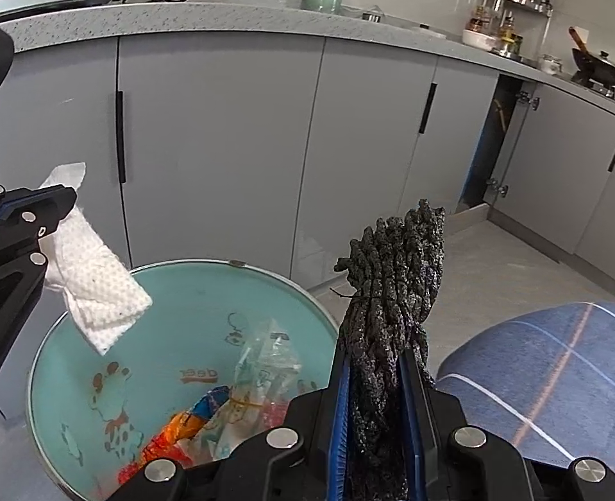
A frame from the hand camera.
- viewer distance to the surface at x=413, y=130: 1.045 meters
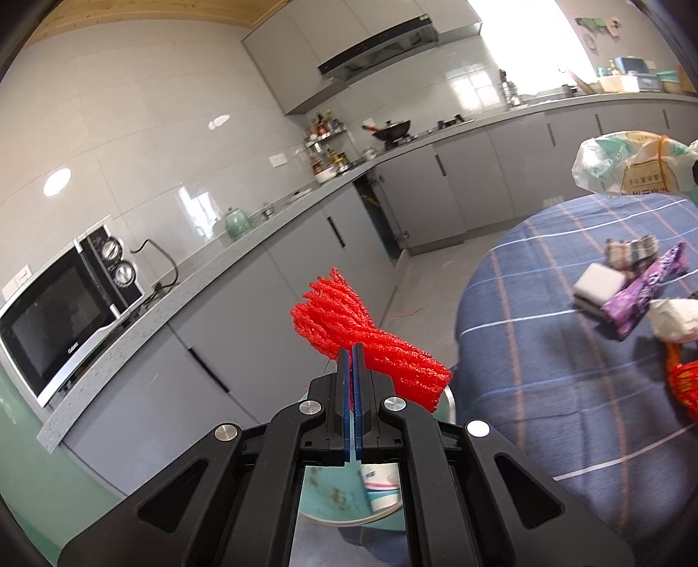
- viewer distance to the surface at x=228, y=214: 1.306 meters
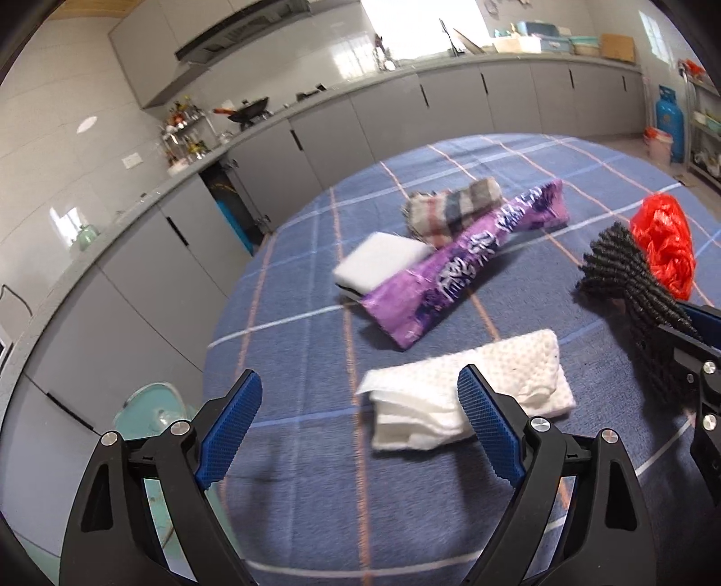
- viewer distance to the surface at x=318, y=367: 0.184 meters
